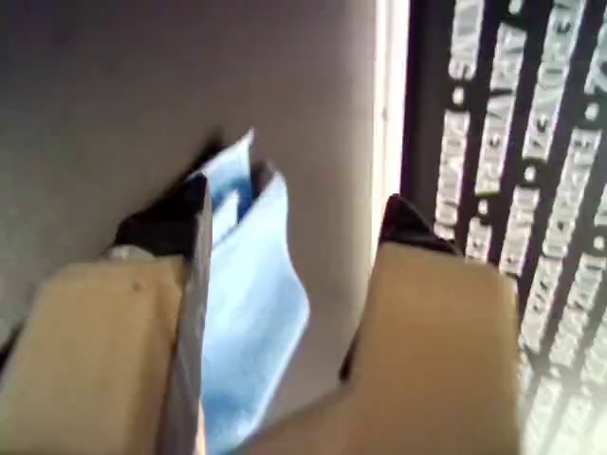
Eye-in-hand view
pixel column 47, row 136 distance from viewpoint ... 16.1 cm.
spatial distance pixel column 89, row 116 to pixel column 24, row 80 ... 2.8 cm.
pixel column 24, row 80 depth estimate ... 14.9 cm.
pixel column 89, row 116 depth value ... 17.5 cm.
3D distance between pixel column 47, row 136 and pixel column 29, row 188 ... 1.8 cm.
